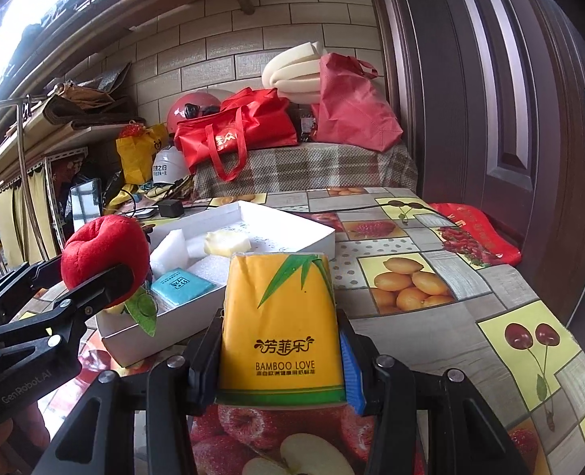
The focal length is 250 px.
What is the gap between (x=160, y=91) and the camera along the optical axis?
93.3 centimetres

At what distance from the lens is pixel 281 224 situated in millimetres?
403

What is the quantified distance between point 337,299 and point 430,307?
0.103m

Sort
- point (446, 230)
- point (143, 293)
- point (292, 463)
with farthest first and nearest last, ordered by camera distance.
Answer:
point (446, 230) > point (143, 293) > point (292, 463)

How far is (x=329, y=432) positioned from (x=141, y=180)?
106.5cm

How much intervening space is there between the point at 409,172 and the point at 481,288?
1.782 ft

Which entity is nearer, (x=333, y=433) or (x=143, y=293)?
(x=333, y=433)

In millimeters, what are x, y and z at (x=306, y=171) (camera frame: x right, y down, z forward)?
(45, -203, 746)

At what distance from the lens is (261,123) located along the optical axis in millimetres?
685

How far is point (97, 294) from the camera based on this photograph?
94mm

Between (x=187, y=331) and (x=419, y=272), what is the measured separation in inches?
10.84

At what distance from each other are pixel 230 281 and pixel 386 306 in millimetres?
188

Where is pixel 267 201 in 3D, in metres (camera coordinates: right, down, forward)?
(-0.060, -0.088, 0.600)

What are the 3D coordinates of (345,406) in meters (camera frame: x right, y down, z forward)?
(0.039, 0.116, 0.140)

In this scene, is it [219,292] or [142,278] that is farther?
[219,292]

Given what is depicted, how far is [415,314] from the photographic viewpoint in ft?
0.717

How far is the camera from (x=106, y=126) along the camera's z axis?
0.692 m

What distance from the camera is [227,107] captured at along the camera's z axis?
2.352 feet

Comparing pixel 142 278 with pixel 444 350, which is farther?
pixel 444 350

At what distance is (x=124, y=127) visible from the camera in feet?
2.557

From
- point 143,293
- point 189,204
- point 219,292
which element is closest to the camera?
point 143,293

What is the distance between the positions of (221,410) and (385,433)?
14.1 centimetres

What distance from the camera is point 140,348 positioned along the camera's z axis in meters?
0.174
